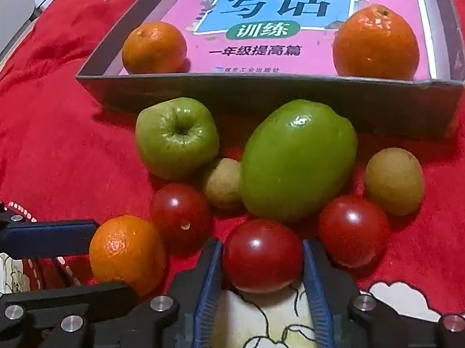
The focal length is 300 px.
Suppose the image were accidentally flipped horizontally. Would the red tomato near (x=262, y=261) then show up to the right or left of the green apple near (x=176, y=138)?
left
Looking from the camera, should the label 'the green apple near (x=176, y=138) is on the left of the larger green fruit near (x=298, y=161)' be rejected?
no
